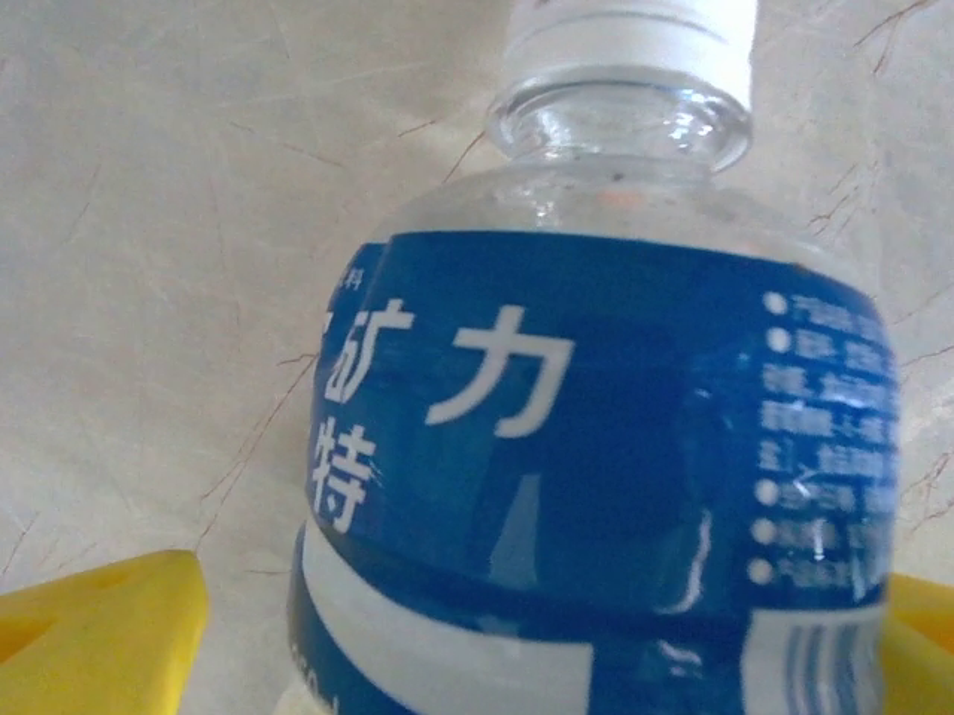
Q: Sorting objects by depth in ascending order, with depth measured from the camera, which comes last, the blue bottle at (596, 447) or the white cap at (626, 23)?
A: the white cap
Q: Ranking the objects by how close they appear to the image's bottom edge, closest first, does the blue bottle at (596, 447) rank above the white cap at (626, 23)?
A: yes
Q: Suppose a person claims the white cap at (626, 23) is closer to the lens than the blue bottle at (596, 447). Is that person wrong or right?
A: wrong
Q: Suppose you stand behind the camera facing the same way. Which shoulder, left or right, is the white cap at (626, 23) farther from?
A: left
